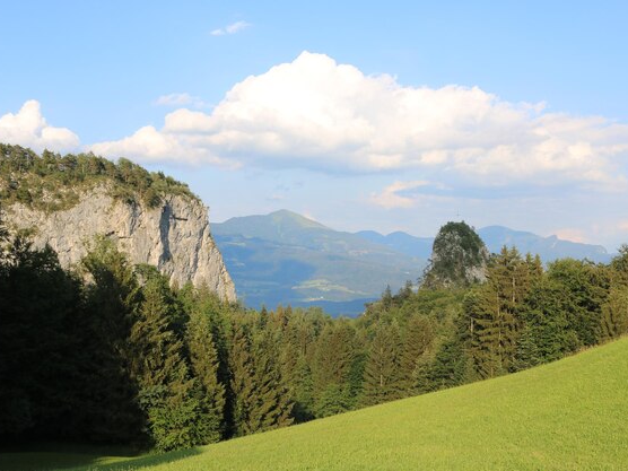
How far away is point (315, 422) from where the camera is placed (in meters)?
42.2

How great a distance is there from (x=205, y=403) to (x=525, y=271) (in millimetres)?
38962

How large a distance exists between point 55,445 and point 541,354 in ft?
145

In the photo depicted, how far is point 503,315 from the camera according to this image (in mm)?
62399

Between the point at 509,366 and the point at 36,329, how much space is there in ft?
147

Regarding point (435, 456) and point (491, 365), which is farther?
point (491, 365)

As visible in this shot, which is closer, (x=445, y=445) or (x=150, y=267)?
(x=445, y=445)

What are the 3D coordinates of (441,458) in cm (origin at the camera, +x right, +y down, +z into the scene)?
(463, 811, 2098)

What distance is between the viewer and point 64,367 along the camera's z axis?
3774cm

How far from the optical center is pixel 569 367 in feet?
122

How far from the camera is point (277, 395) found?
58.1 m

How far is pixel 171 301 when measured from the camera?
200ft

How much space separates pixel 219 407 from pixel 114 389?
31.3 ft

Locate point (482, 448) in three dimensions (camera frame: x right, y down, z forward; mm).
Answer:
(6461, 8176, 22083)

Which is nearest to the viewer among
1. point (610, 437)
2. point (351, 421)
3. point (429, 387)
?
point (610, 437)

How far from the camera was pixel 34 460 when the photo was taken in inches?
1194

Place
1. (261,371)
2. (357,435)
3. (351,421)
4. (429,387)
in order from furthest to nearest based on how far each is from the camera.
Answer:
(429,387) > (261,371) > (351,421) > (357,435)

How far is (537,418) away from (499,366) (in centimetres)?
3491

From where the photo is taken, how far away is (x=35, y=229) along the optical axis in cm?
4574

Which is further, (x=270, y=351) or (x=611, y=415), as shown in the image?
(x=270, y=351)

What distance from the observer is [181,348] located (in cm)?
4845

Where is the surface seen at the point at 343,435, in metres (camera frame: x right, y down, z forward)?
(1.59, 10.64, 30.51)

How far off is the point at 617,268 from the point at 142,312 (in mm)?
58244
